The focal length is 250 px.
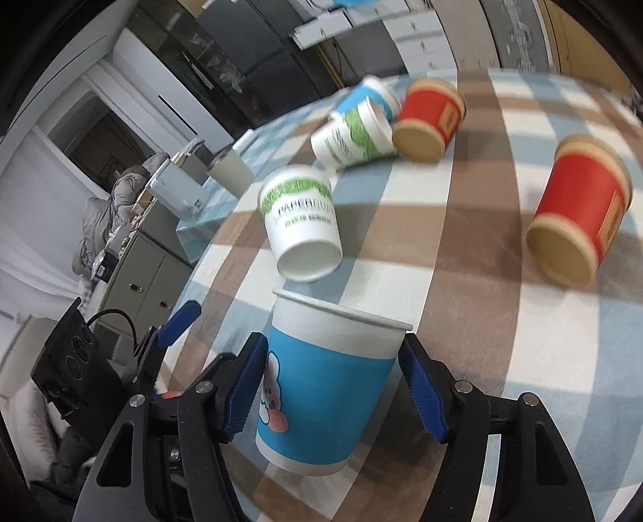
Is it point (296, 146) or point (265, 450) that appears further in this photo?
point (296, 146)

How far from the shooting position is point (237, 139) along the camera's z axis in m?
2.41

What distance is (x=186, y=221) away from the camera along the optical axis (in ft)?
2.56

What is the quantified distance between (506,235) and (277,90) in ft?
6.98

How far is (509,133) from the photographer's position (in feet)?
0.61

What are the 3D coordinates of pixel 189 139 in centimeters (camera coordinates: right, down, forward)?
(-184.4, -178.4, 241.5)

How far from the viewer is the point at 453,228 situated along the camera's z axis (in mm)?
171

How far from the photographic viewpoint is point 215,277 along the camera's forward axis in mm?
299

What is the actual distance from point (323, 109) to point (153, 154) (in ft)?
11.09

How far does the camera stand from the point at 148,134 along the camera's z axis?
77.73 inches

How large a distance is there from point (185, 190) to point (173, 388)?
0.70 metres

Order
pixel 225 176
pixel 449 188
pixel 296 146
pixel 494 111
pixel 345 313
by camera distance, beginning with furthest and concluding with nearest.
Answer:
pixel 225 176 → pixel 296 146 → pixel 494 111 → pixel 449 188 → pixel 345 313

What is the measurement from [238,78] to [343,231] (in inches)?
94.42

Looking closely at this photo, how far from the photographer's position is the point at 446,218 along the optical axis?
178 millimetres

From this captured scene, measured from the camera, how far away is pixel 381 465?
0.378ft

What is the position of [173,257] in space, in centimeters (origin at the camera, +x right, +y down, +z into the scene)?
(-71.9, -9.1, 94.0)

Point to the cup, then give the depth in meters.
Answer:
(328,385), 0.089 meters

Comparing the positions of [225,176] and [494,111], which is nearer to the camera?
[494,111]
